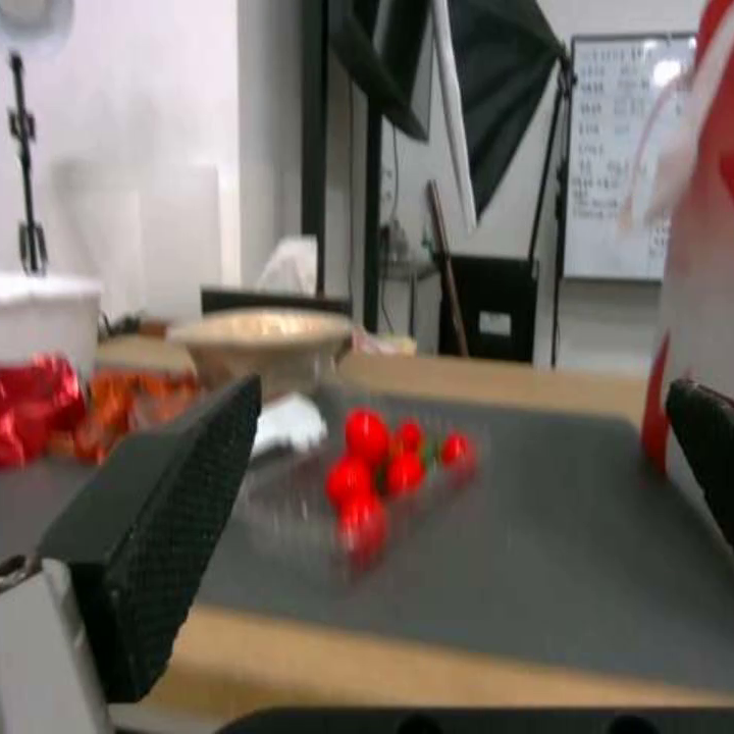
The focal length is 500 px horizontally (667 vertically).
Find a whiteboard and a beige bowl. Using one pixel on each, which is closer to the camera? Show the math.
Whiteboard: at (621, 72), depth ≈ 235.5 cm
Beige bowl: at (292, 348), depth ≈ 51.8 cm
Compare the depths: 51.8 < 235.5
Closer: beige bowl
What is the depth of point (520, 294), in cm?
279.8
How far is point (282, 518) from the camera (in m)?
0.284
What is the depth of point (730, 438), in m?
0.093
